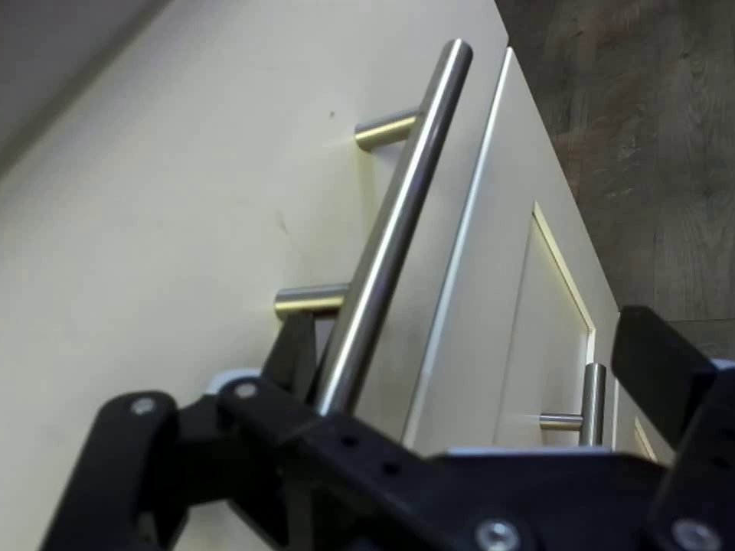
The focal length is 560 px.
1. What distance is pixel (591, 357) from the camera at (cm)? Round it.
The depth is 45 centimetres.
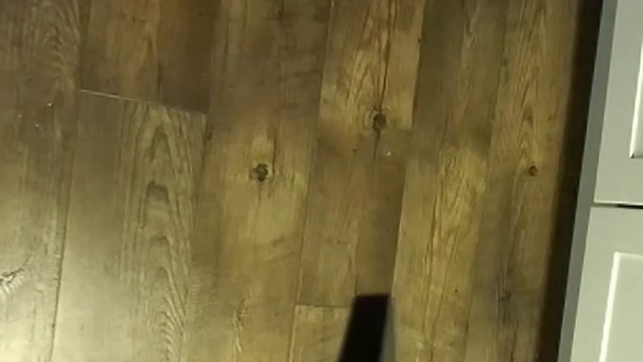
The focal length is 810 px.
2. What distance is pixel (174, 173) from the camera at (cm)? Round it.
The depth is 110 centimetres.
